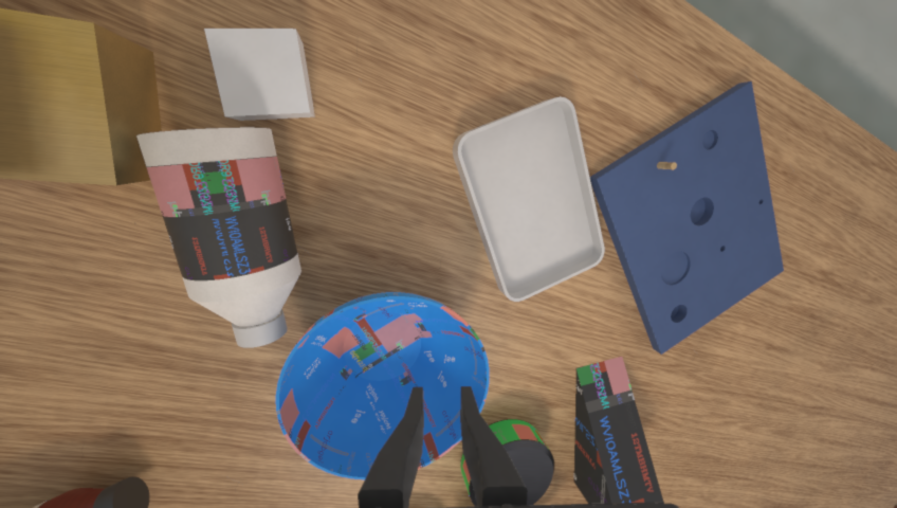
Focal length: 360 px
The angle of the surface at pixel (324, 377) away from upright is 40 deg.
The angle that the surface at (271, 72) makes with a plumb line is 90 deg.
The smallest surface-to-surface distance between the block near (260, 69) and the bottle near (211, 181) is 0.008m.
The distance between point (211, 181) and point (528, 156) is 0.208m.
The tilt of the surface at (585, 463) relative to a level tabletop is 90 deg.
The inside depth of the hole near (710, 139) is 0.004m.
